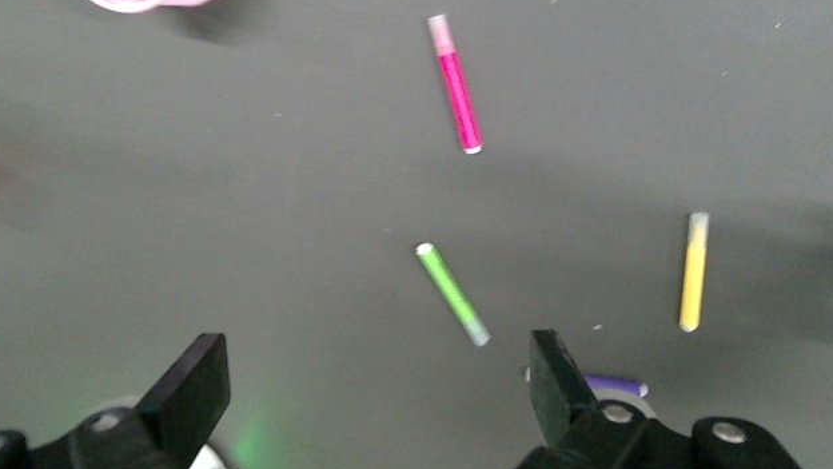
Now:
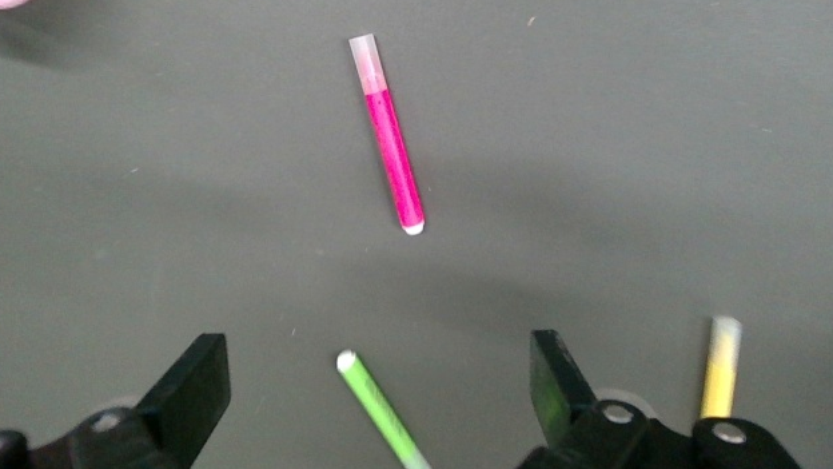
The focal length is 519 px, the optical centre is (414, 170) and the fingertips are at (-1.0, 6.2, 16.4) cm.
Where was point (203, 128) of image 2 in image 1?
[326, 84]
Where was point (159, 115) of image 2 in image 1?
[295, 75]
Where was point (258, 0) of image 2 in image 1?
out of view
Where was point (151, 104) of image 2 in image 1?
[290, 68]
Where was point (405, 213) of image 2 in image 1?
[466, 138]
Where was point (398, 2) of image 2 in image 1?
out of view
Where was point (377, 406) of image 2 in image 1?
[446, 282]
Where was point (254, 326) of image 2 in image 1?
[358, 226]
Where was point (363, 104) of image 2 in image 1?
[437, 63]
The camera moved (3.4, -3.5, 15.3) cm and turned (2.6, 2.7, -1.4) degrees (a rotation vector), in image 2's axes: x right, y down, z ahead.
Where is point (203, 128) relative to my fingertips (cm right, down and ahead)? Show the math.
In image 1: (326, 84)
Lens distortion: small
Corrected for the turn = (326, 84) rotated by (-2.6, -2.7, 1.4) degrees = (303, 105)
Shift in x = 303 − 203 = 100 px
Pixels from centre = 303 − 414 = -111 px
Depth = (focal length × move right − pixels from centre × move ahead) / shift = (519 × 3.4 − (-111) × 15.3) / 100 = (1764.6 − (-1698.3)) / 100 = 3462.9 / 100 = 34.6 cm
Right of the camera = (x − centre x) × depth / focal length = (203 − 414) × 34.6 / 519 = -14.1 cm
Down from the camera = (y − centre y) × depth / focal length = (128 − 170) × 34.6 / 519 = -2.8 cm
Offset = (right, down, depth) − fingertips = (-14.1, -2.8, 34.6) − (-1.0, 6.2, 16.4) = (-13.1, -9.0, 18.2) cm
Between the fingers? no
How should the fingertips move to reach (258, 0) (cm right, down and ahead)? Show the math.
In image 1: out of view, so can't triangulate
Depth by eye ≈ 31.8 cm
Right of the camera = (x − centre x) × depth / focal length = (258 − 414) × 31.8 / 519 = -9.6 cm
Down from the camera = (y − centre y) × depth / focal length = (0 − 170) × 31.8 / 519 = -10.4 cm
Offset = (right, down, depth) − fingertips = (-9.6, -10.4, 31.8) − (-1.0, 6.2, 16.4) = (-8.6, -16.6, 15.4) cm
Between the fingers? no
